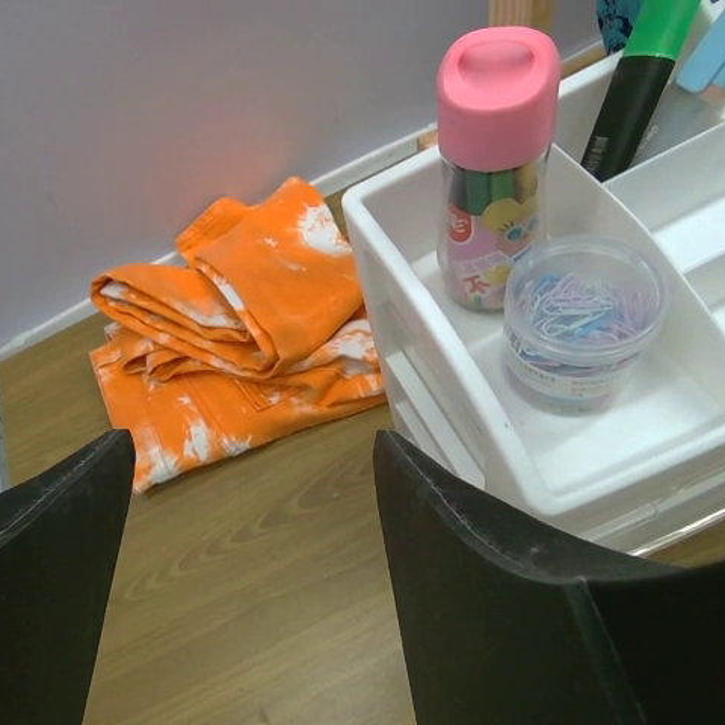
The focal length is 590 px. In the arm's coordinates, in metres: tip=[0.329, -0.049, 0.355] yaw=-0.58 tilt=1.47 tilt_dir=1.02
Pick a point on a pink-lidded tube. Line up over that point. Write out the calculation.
Pink-lidded tube: at (493, 151)
Where the gripper would land: (395, 648)
Offset right in the picture ~ 0.082 m
Offset up in the picture ~ 0.118 m
Picture right, in the arm's axes = (cos(yaw), sin(yaw)) = (cos(-0.58), sin(-0.58)) = (0.836, -0.548)
Picture up, in the arm's axes = (-sin(yaw), cos(yaw)) = (0.548, 0.836)
Move = offset right * picture right + offset up * picture up = 0.082 * (0.836, -0.548) + 0.118 * (0.548, 0.836) = (0.133, 0.054) m
Goal = tip + move = (0.329, -0.049) + (0.133, 0.054) = (0.462, 0.005) m
Distance to move = sqrt(0.133**2 + 0.054**2) = 0.144 m
Lined up to begin with (within 0.02 m)? 0.144 >= 0.02, so no
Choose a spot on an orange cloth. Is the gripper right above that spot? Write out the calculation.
Orange cloth: at (245, 334)
Where the gripper would land: (395, 648)
Offset right in the picture ~ -0.095 m
Offset up in the picture ~ 0.244 m
Picture right, in the arm's axes = (cos(yaw), sin(yaw)) = (cos(-0.58), sin(-0.58)) = (0.836, -0.548)
Picture up, in the arm's axes = (-sin(yaw), cos(yaw)) = (0.548, 0.836)
Move = offset right * picture right + offset up * picture up = -0.095 * (0.836, -0.548) + 0.244 * (0.548, 0.836) = (0.054, 0.256) m
Goal = tip + move = (0.329, -0.049) + (0.054, 0.256) = (0.383, 0.207) m
Distance to move = sqrt(0.054**2 + 0.256**2) = 0.262 m
Lined up (within 0.02 m)? 0.262 >= 0.02, so no
